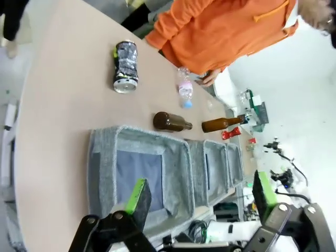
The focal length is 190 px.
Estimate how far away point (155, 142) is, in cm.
50.6
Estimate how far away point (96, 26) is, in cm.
42.5
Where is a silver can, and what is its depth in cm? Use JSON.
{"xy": [126, 66], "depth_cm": 43.6}
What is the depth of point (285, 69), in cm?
280.1
